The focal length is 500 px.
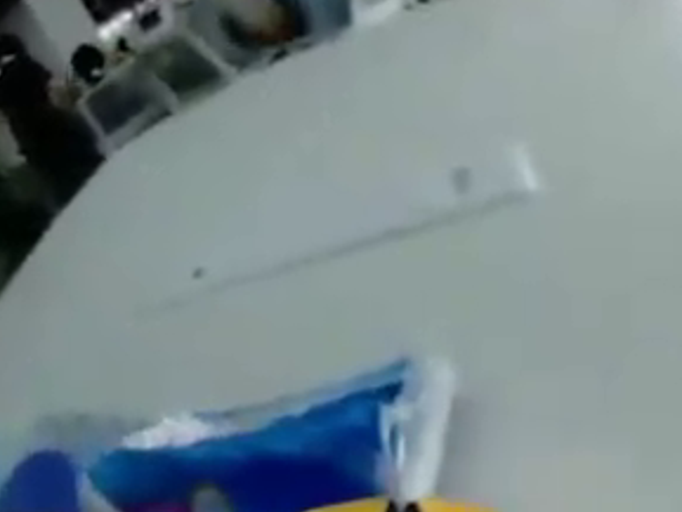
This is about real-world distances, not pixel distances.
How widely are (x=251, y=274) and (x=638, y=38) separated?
0.372 m

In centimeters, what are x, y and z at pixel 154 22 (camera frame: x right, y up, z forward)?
(-129.2, 158.0, 297.4)

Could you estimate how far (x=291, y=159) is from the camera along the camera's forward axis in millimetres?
447

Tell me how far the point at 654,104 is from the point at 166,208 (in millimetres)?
464

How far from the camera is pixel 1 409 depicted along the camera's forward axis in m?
0.376

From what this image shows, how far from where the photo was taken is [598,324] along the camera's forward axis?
17.9 cm

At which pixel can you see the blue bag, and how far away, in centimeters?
[241,480], 14.9 centimeters

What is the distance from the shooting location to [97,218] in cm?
64.7

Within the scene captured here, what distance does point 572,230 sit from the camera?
22.5 cm

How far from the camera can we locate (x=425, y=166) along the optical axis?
33.1 centimetres

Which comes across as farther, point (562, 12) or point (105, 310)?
point (562, 12)

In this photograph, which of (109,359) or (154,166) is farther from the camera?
(154,166)

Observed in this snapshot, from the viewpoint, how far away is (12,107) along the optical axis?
2.827 metres

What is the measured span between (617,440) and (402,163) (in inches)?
9.69

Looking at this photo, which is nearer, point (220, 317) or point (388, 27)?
point (220, 317)

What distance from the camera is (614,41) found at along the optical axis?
1.179 ft

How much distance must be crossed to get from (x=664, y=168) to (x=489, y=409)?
0.164m

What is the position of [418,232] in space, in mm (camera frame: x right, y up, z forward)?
(44, 13, 280)
